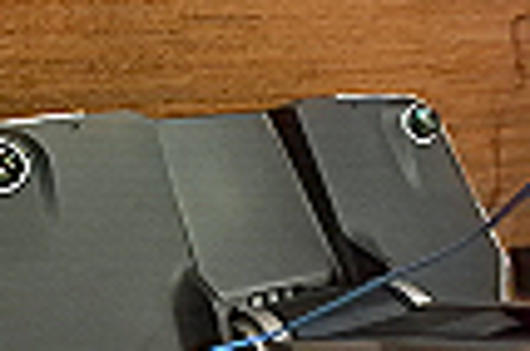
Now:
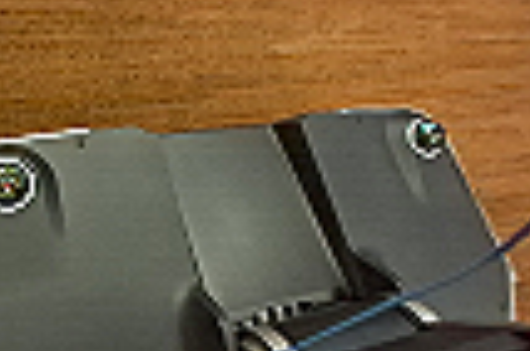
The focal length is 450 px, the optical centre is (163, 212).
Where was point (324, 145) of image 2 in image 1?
[319, 131]
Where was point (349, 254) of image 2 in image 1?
[343, 240]
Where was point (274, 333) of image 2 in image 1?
[268, 314]
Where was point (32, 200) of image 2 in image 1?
[26, 180]
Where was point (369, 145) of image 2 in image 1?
[364, 132]
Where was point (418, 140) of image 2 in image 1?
[413, 126]
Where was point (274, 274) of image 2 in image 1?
[269, 258]
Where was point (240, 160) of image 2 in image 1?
[235, 146]
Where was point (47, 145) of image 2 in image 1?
[41, 129]
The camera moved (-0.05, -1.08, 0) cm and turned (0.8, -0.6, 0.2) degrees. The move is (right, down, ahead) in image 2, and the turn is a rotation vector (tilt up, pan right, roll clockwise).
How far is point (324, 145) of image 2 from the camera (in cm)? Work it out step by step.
In image 1: (319, 131)
Lens distortion: small
Corrected for the turn = (319, 131) rotated by (-0.8, 0.6, -0.2) degrees = (324, 137)
Shift in y = 137 − 145 = -8 px, too small to triangulate
Estimated depth ≈ 56.6 cm
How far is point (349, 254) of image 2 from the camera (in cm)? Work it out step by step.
In image 1: (343, 240)
Lens distortion: small
Corrected for the turn = (343, 240) rotated by (-0.8, 0.6, -0.2) degrees = (349, 246)
Shift in y = 246 − 254 = -8 px, too small to triangulate
Estimated depth ≈ 52.6 cm
